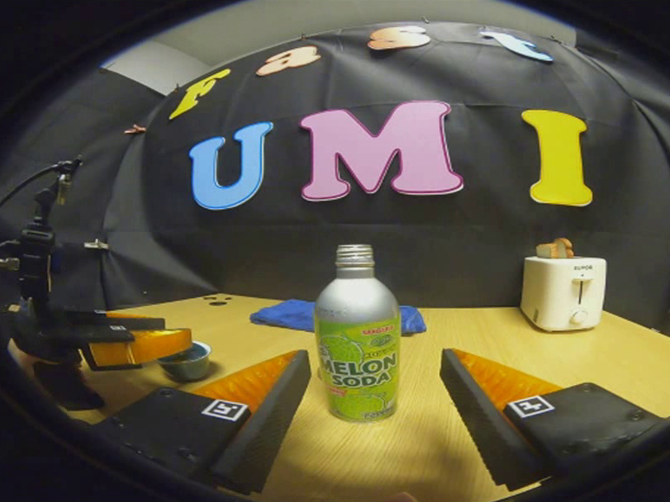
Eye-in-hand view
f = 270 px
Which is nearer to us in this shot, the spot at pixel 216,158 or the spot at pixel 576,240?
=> spot at pixel 576,240
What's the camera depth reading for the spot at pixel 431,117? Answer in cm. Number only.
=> 53.6
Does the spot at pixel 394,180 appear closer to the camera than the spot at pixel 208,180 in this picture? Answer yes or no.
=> Yes
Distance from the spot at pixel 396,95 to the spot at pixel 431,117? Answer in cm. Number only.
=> 11.8
